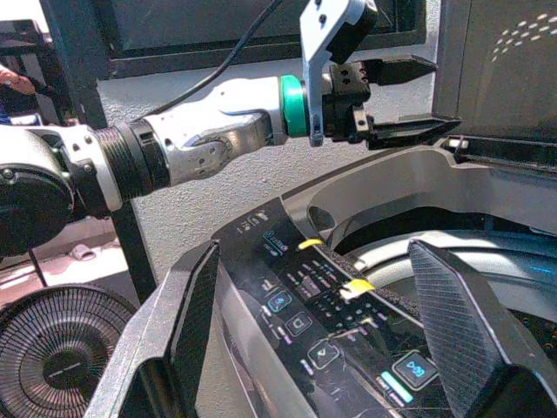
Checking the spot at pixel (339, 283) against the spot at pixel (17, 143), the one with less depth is the spot at pixel (17, 143).
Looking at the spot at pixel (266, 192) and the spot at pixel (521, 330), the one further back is the spot at pixel (266, 192).
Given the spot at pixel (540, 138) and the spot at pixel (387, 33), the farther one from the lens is the spot at pixel (387, 33).
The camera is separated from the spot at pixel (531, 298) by 17.4 in.
